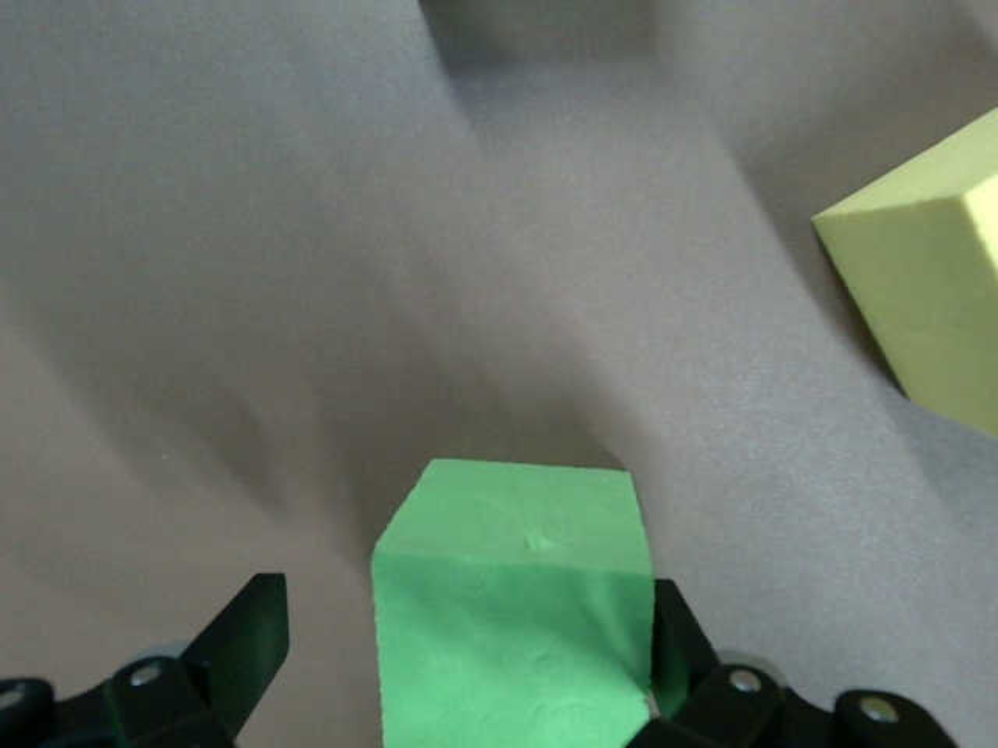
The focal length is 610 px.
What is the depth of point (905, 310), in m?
0.140
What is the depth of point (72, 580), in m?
0.206
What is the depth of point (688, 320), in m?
0.169
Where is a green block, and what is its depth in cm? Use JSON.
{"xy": [515, 585], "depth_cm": 11.9}
